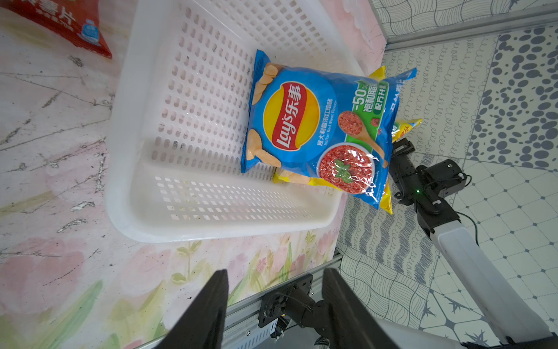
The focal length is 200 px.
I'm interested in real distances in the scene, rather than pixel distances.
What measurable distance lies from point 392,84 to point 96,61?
302 millimetres

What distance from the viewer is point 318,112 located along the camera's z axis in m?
0.24

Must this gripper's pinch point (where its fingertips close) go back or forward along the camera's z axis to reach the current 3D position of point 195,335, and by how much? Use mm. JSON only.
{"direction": "back", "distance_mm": 35}

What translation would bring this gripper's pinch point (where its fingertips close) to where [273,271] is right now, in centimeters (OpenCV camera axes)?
(-0.6, 16.9, 35.7)

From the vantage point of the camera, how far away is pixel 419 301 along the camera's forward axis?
570mm

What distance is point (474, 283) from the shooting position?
33.7 cm

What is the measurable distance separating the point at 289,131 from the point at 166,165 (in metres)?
0.16

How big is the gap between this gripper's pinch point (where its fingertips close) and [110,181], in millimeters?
121

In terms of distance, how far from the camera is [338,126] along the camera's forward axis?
0.757ft

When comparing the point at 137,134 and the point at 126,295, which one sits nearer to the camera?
the point at 137,134

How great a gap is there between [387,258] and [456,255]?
0.30 meters

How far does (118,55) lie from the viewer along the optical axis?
0.639ft

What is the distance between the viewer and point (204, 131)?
0.874ft

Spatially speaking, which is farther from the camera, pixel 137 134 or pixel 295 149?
pixel 295 149

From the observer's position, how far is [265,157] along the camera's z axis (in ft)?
0.92

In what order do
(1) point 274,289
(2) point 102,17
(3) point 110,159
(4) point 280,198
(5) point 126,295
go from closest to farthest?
(3) point 110,159 < (2) point 102,17 < (5) point 126,295 < (4) point 280,198 < (1) point 274,289

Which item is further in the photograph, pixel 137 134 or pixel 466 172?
pixel 466 172

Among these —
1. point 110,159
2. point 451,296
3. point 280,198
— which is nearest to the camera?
point 110,159

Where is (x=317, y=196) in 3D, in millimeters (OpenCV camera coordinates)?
(83, 49, 388)

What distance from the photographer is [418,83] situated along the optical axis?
63.4cm

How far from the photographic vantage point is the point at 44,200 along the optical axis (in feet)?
0.59

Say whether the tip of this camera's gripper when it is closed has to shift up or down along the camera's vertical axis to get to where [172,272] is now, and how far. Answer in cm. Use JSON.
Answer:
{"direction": "down", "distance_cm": 8.7}

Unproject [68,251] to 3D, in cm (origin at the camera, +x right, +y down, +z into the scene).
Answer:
(-21.0, 7.7, 19.9)

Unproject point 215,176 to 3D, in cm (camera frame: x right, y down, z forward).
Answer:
(-9.0, 0.9, 29.4)

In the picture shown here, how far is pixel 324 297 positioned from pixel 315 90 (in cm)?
20.8

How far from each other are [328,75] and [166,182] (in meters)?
0.23

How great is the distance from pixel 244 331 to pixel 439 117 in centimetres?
74.7
